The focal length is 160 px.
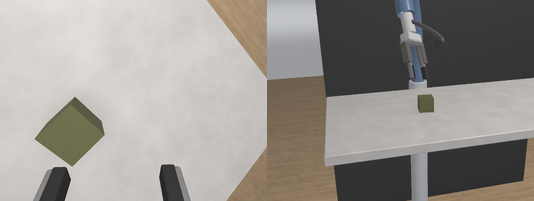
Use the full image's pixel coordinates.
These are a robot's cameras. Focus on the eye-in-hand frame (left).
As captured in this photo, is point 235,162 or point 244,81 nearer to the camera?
point 244,81

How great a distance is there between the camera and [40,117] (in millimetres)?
216

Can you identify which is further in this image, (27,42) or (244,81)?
(244,81)

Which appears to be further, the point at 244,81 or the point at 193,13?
the point at 244,81

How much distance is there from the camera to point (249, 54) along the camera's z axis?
1231 mm

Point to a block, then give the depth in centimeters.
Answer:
[71,132], 17.9 centimeters

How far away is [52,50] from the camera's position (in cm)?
20.4

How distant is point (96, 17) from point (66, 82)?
9.5 cm

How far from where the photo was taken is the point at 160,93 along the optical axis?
256mm

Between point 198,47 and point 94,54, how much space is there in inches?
6.57

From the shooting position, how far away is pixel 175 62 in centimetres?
25.3

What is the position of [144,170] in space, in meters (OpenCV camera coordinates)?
(0.019, 0.122, 0.276)

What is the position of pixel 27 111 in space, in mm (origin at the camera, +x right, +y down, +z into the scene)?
(-141, 15, 210)

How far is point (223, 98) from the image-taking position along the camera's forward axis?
0.292m

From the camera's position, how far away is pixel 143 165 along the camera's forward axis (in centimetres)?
27.3

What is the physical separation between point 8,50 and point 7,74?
0.028 meters

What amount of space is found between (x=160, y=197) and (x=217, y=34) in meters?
0.305

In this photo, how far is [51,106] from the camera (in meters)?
0.217
